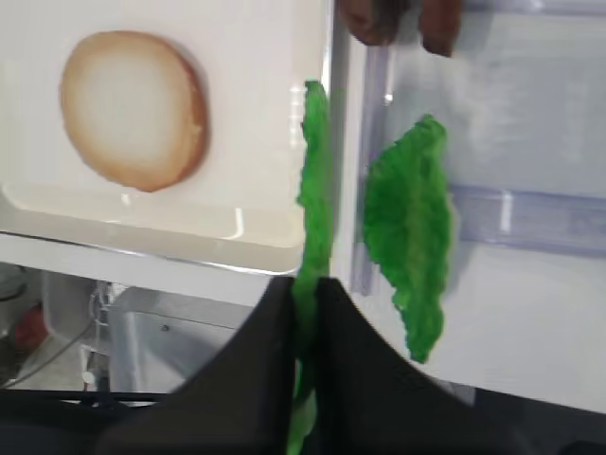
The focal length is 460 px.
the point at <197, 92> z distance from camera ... 281 mm
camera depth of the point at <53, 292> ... 1318 mm
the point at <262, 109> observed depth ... 285 mm
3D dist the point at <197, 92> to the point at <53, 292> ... 1258 mm
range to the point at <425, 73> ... 261 mm
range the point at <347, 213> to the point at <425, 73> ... 94 mm
